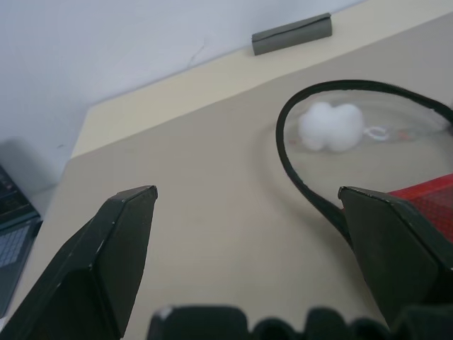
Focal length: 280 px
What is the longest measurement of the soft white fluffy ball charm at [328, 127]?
It's about 58 mm long.
